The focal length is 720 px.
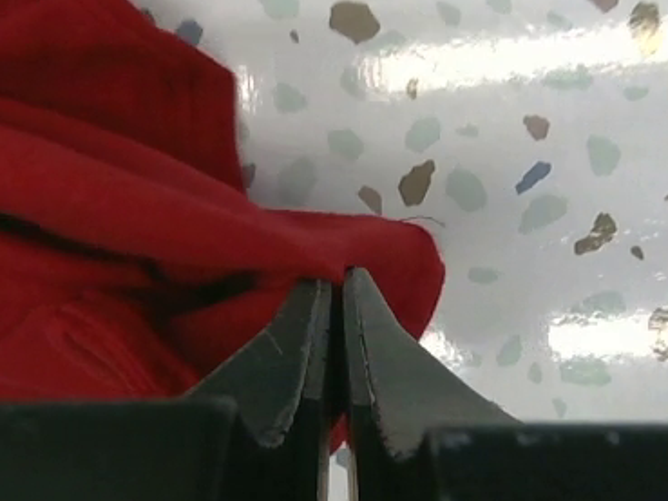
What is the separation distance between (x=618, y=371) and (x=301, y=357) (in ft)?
0.743

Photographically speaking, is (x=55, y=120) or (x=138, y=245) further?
(x=55, y=120)

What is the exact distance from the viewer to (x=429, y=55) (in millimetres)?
278

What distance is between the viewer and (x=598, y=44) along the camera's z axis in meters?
0.266

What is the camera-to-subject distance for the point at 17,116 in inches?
10.68

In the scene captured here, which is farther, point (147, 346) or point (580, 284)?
point (580, 284)

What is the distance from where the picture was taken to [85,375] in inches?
9.65

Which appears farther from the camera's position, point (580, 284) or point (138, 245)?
point (580, 284)

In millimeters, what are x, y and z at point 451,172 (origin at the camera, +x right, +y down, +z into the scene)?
(47, -31, 285)

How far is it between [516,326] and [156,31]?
187mm

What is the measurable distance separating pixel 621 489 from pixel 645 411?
28.4 cm

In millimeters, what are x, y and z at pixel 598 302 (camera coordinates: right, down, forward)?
(105, 21, 284)

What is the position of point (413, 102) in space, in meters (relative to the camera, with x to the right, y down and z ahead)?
(0.032, -0.060, 0.282)

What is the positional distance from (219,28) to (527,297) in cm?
16.8

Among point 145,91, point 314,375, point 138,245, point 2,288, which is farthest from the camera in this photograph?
point 145,91

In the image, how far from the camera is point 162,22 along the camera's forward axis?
29.4 centimetres

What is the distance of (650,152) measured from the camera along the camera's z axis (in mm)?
270

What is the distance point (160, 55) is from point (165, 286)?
9.9 cm

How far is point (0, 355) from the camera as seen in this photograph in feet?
0.880

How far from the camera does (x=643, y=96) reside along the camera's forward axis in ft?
0.875

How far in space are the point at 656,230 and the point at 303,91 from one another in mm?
150

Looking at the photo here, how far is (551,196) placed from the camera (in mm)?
279

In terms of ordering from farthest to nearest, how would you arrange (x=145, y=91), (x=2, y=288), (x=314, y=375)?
(x=145, y=91), (x=2, y=288), (x=314, y=375)
